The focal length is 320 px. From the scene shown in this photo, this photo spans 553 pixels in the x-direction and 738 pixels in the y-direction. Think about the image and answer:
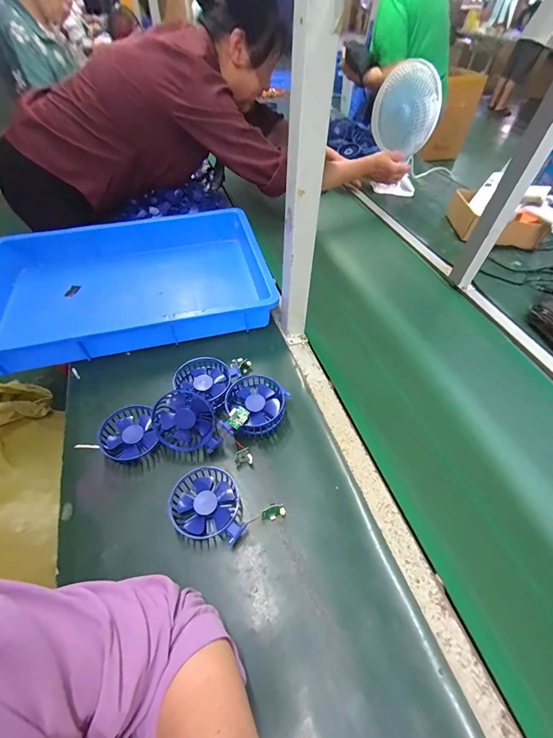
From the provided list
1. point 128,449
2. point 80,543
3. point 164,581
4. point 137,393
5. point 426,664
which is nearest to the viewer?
point 164,581

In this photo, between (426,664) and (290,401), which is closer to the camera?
(426,664)

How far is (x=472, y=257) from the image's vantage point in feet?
2.33

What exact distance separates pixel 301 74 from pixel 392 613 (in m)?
0.61

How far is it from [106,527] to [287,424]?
11.51 inches

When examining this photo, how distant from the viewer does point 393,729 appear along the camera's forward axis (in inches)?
12.59

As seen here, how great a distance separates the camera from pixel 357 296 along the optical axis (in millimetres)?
726

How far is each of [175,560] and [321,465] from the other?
0.759ft

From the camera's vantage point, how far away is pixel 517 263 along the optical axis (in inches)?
32.89

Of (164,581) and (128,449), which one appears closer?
(164,581)

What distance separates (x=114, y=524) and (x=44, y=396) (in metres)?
0.77

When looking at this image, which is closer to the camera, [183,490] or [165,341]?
[183,490]

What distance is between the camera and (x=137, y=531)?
437 mm

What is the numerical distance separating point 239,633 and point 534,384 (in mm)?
638

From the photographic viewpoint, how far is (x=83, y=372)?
62.4 centimetres

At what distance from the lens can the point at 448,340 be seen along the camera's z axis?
2.261 ft

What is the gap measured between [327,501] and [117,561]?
0.933 ft

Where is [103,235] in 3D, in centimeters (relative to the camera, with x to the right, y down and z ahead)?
(-44.0, -34.0, 82.3)

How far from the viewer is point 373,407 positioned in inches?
24.78

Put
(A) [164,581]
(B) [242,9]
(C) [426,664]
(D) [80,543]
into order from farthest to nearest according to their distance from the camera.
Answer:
(B) [242,9], (D) [80,543], (C) [426,664], (A) [164,581]

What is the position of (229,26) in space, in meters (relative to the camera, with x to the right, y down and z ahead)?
(-0.113, -0.823, 0.778)

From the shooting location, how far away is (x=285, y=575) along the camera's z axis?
1.315 ft

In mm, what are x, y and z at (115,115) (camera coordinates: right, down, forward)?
(-366, -576, 736)
